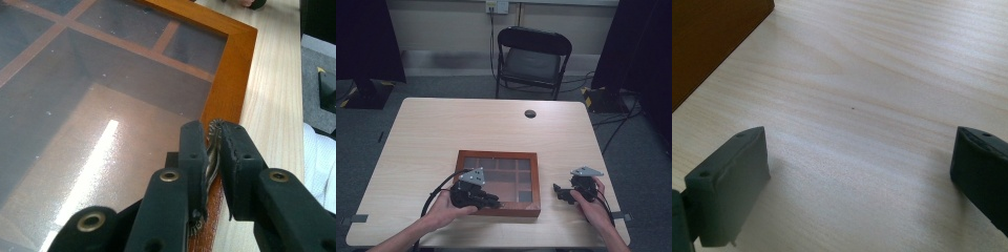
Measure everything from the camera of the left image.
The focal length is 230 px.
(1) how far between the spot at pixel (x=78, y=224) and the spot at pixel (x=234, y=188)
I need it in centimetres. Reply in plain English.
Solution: distance from the spot at pixel (x=78, y=224) to the spot at pixel (x=234, y=188) is roughly 4.9 cm
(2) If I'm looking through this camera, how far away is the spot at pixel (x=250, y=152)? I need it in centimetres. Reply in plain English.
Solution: The spot at pixel (x=250, y=152) is at a depth of 7.7 cm.
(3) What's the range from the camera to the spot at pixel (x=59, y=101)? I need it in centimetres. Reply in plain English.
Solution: The spot at pixel (x=59, y=101) sits 16.4 cm from the camera.
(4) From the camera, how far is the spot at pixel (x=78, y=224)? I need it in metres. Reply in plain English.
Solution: The camera is separated from the spot at pixel (x=78, y=224) by 0.059 m.
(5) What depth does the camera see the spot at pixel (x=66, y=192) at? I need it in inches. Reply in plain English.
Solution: The spot at pixel (x=66, y=192) appears at a camera distance of 5.7 in.
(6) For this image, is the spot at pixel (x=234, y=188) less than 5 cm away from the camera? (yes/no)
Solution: no
